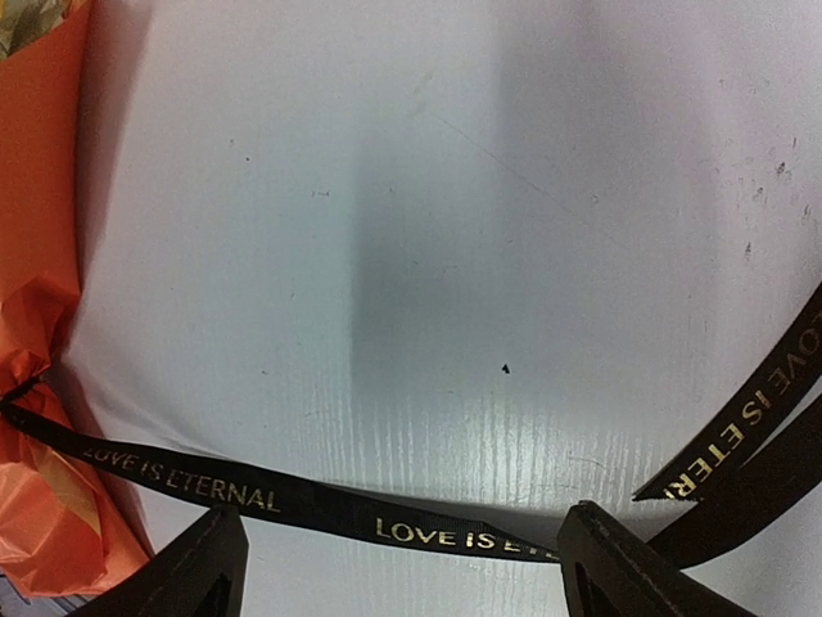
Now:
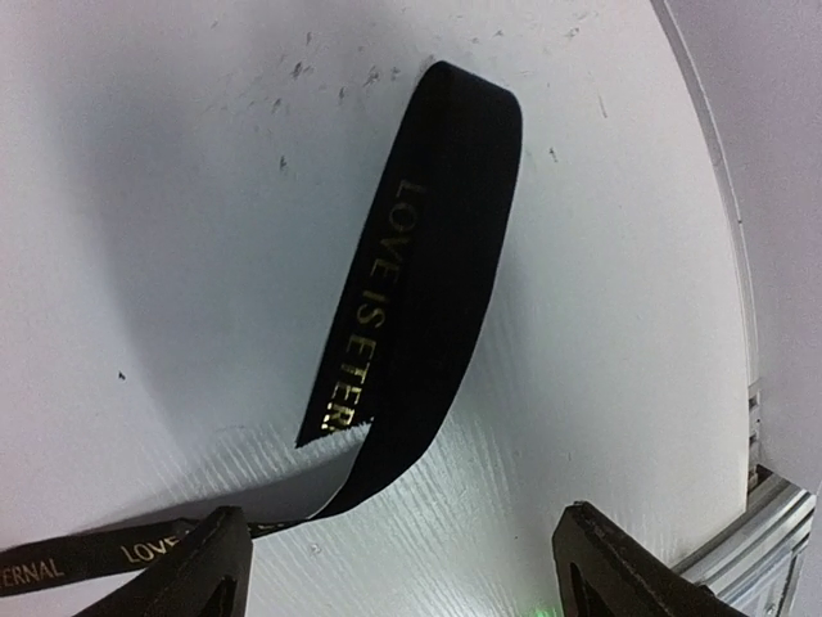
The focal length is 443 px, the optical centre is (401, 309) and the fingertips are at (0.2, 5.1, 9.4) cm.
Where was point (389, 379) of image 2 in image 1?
[737, 471]
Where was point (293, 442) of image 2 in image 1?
[631, 494]
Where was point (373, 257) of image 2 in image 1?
[775, 366]
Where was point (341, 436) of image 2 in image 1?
[671, 503]
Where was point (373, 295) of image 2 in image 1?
[762, 397]
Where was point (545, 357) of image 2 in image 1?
out of view
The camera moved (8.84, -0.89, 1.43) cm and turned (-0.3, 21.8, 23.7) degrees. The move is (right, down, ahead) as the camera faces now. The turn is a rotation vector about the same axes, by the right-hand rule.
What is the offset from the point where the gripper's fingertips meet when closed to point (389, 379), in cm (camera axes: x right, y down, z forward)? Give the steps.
Same point in image 1: (737, 471)
Lens distortion: too large to triangulate
Depth ≈ 15.2 cm
Right of the camera = (x - centre x) · depth / focal length = (389 - 401) · 15.2 / 443 = -0.4 cm
Down from the camera = (y - centre y) · depth / focal length = (379 - 309) · 15.2 / 443 = 2.4 cm
Offset = (right, down, depth) - fingertips = (-0.4, 2.4, 15.2) - (0.2, 5.1, 9.4) = (-0.6, -2.7, 5.8) cm
Is that point where the fingertips would close? no
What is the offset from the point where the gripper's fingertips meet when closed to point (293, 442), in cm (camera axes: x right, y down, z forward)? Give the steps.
Same point in image 1: (631, 494)
Lens distortion: too large to triangulate
Depth ≈ 15.3 cm
Right of the camera ≈ -3.9 cm
Down from the camera ≈ 4.9 cm
Offset = (right, down, depth) - fingertips = (-3.9, 4.9, 15.3) - (0.2, 5.1, 9.4) = (-4.1, -0.2, 5.9) cm
Is that point where the fingertips would close? no
